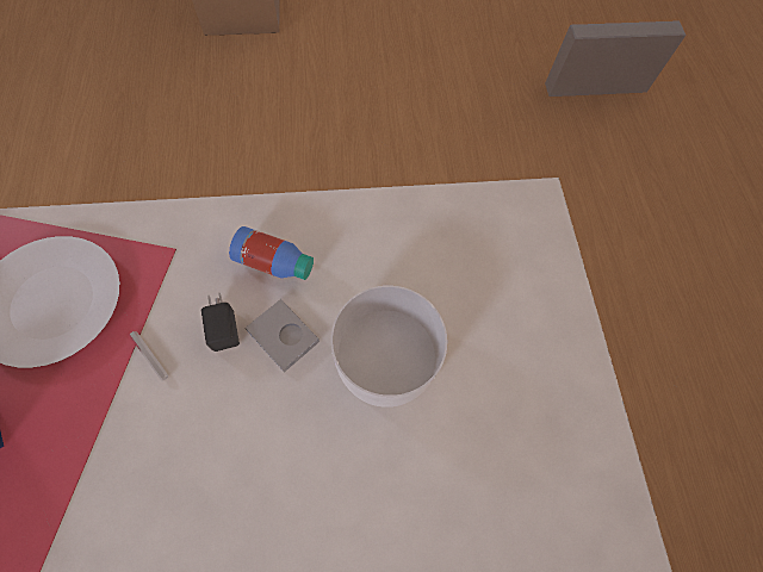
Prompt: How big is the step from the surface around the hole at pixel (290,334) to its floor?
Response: 6 millimeters

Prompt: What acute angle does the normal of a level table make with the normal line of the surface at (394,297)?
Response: 89°

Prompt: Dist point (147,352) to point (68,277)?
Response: 151 millimeters

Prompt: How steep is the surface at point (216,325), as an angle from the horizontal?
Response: 0°

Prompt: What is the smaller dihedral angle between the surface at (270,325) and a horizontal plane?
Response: 0°

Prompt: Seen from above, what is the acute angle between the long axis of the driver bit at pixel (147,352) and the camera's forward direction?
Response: 46°

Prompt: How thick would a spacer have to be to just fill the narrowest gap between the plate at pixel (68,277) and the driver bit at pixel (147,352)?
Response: 28 millimeters

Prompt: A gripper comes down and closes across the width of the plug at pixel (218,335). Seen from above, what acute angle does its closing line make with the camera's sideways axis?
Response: 20°

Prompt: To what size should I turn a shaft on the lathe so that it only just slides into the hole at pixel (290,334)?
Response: 27 millimeters

